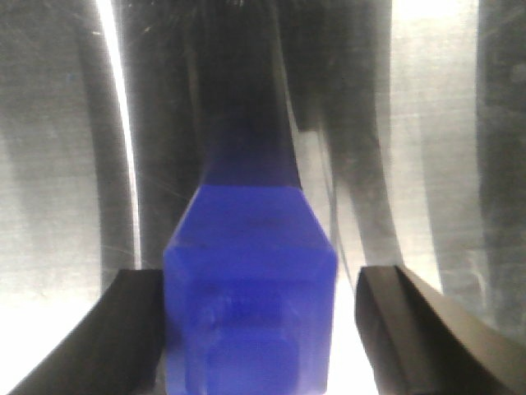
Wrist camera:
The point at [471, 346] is 4.2in above the work surface.
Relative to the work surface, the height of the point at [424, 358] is 4.0in.
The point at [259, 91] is 0.0in above the work surface.
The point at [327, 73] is 0.0in above the work surface.
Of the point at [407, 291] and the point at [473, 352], the point at [473, 352] is higher.
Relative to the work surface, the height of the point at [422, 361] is 4.1in.
